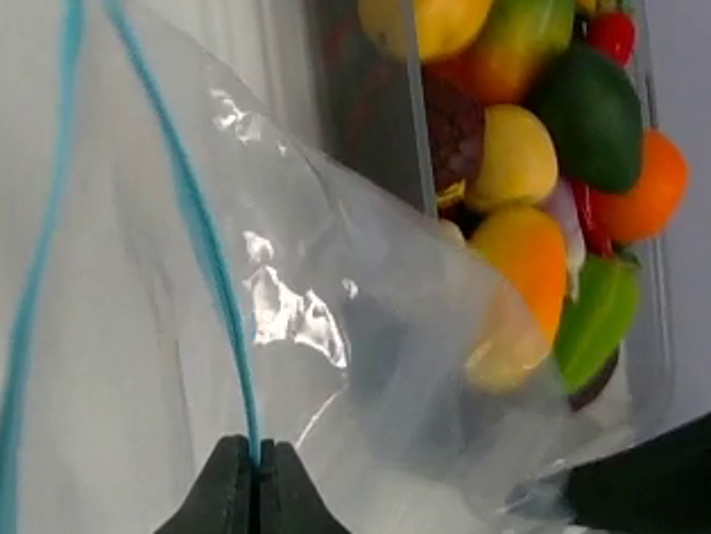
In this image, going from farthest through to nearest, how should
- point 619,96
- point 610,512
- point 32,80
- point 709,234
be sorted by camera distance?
1. point 709,234
2. point 619,96
3. point 32,80
4. point 610,512

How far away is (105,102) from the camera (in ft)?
1.334

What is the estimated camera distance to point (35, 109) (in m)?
0.377

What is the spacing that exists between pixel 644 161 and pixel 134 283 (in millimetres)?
360

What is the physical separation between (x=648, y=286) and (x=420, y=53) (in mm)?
306

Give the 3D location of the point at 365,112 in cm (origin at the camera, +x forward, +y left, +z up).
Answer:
(49.4, -0.4, 8.4)

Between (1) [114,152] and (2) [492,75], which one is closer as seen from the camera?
(1) [114,152]

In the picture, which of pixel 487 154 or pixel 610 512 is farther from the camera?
pixel 487 154

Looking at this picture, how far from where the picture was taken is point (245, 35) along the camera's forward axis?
0.484 meters

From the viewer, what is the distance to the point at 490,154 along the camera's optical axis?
52.7cm

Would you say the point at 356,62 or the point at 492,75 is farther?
the point at 492,75

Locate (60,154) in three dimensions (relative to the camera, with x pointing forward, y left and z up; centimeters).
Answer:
(38.4, 13.0, 4.9)

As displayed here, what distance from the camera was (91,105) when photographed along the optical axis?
0.400m

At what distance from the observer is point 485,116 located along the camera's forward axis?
21.19 inches

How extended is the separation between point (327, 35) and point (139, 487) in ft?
0.905

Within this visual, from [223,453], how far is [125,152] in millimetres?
305

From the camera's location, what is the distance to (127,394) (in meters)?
0.398

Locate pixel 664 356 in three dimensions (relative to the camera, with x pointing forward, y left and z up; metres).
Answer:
(0.678, -0.229, -0.068)

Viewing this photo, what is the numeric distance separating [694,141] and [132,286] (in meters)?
0.551

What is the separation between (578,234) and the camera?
22.39 inches

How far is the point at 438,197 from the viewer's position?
0.488m

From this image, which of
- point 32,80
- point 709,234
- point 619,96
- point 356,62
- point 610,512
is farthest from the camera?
point 709,234

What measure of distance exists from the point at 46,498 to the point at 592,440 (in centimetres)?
36.5
